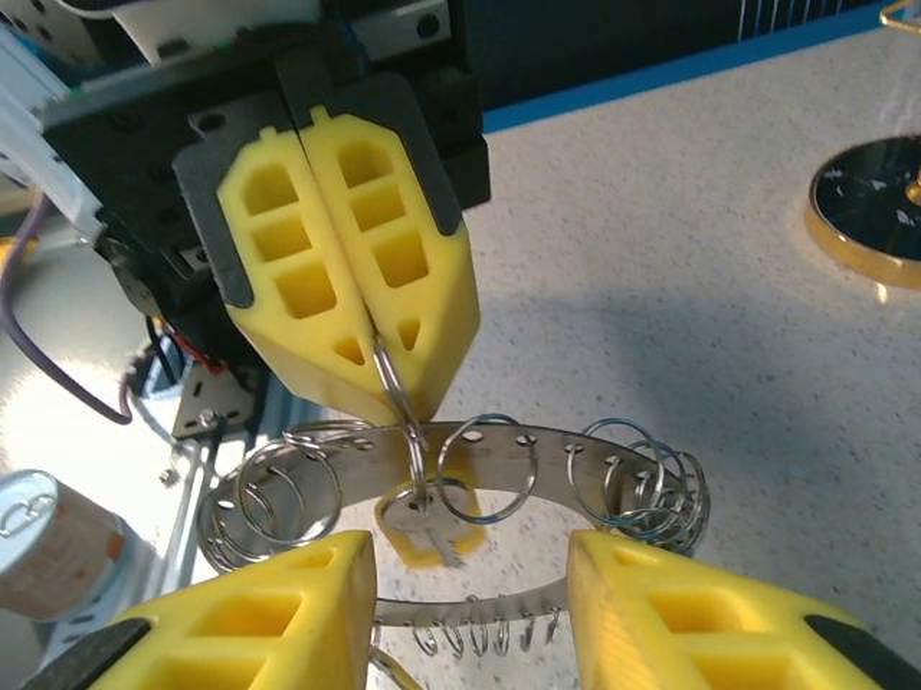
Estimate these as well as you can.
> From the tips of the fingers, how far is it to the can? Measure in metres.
0.342 metres
